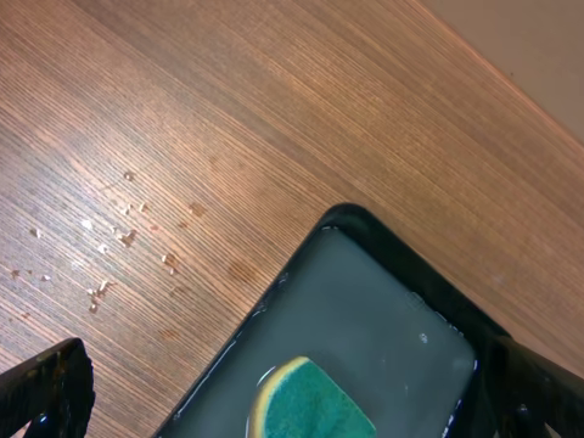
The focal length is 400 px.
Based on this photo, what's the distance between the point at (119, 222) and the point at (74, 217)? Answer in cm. 2.9 cm
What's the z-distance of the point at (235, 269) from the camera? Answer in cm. 28.7 cm
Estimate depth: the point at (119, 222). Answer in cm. 27.4 cm
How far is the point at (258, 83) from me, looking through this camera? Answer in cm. 34.0 cm
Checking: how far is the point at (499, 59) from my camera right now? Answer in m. 0.433 m
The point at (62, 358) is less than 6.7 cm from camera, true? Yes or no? No
